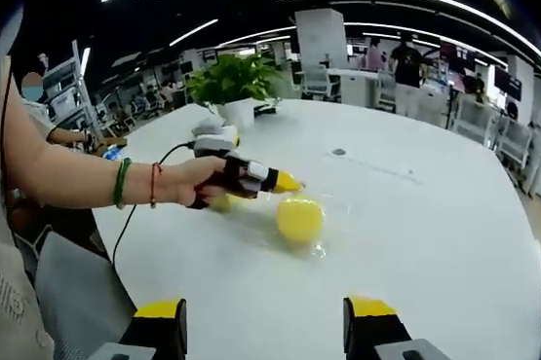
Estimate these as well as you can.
need width of the yellow ball at (299, 219)
Give it in cm.
7.2 cm
Compute the depth of the yellow ball at (299, 219) in camera coordinates. Give it in cm.
31.2 cm
distance camera the counter at (420, 234)
Give it in cm.
29.8 cm
